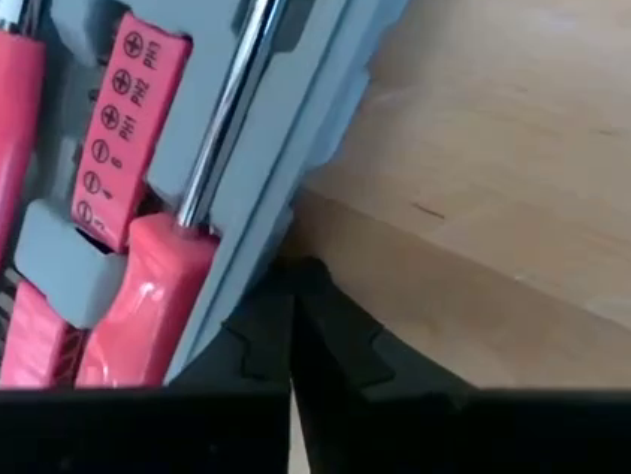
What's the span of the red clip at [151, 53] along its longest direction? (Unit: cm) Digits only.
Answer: 4.3
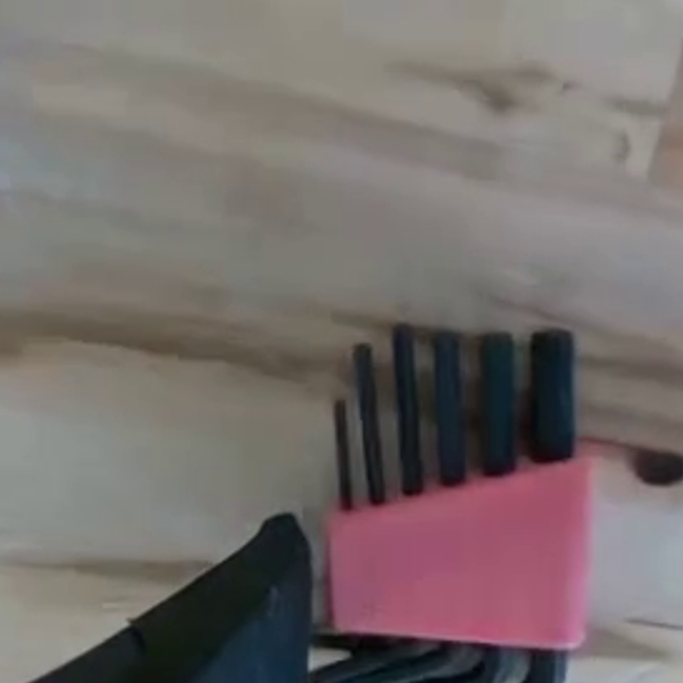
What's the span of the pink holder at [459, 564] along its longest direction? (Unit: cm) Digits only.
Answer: 3.6
